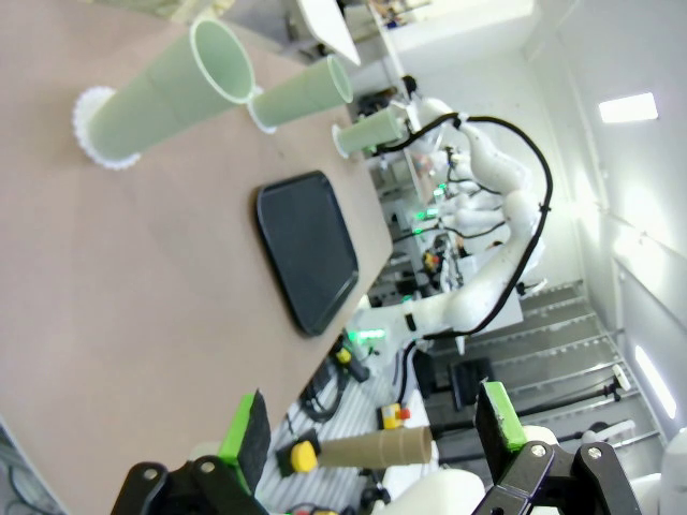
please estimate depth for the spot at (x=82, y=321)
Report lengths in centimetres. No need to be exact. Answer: Estimated at 28 centimetres.
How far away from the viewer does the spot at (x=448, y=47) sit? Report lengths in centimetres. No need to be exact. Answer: Roughly 375 centimetres.
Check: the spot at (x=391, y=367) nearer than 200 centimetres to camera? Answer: yes
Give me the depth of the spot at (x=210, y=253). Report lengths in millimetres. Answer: I'd estimate 469 millimetres.
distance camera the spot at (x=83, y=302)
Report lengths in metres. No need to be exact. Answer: About 0.29 metres.
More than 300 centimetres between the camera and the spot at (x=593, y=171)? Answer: yes
